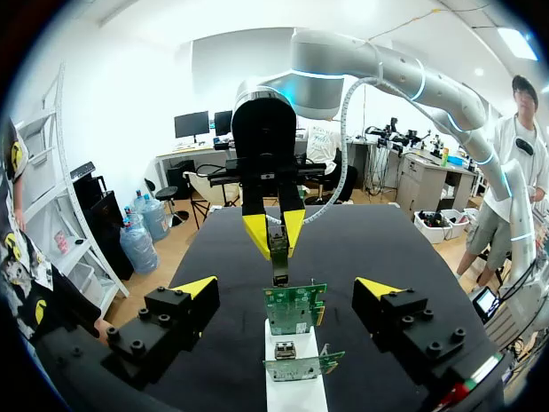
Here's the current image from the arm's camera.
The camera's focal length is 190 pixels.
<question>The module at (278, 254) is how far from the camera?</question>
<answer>6.7 in.</answer>
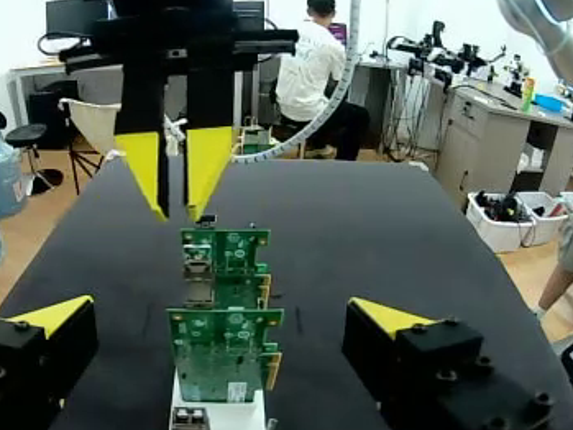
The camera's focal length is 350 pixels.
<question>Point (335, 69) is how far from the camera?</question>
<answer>76.8 in.</answer>
